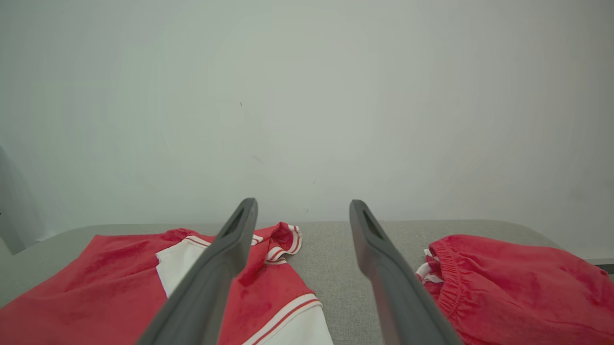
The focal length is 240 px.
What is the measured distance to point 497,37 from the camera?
46.1cm

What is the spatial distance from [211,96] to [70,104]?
0.481 metres

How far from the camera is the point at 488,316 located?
18.9 centimetres

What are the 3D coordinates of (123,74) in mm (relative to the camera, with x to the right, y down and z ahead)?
(-506, -270, 641)

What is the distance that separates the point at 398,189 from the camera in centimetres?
60.7

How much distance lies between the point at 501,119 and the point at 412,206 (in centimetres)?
27.8

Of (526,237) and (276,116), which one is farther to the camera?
(276,116)

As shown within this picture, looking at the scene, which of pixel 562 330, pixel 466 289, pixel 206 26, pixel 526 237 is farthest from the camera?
pixel 206 26

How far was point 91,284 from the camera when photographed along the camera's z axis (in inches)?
10.96

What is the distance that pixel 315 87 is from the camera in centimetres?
56.6

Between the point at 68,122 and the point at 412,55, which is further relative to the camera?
the point at 68,122

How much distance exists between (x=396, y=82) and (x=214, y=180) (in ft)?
1.819

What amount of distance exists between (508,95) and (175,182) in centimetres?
89.1

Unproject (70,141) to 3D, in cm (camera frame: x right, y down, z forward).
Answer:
(-75.8, -10.0, 73.7)

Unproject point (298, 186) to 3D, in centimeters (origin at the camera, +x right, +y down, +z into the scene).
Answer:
(-2.0, 4.0, 65.6)

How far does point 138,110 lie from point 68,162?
35.4cm

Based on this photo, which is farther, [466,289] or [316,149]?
[316,149]

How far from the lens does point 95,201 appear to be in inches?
31.45

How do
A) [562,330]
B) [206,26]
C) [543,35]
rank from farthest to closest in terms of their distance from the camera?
[206,26] > [543,35] > [562,330]

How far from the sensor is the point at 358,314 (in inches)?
9.67

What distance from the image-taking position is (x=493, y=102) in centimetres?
50.0

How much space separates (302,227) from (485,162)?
0.461 meters

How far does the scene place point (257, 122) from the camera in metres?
0.620
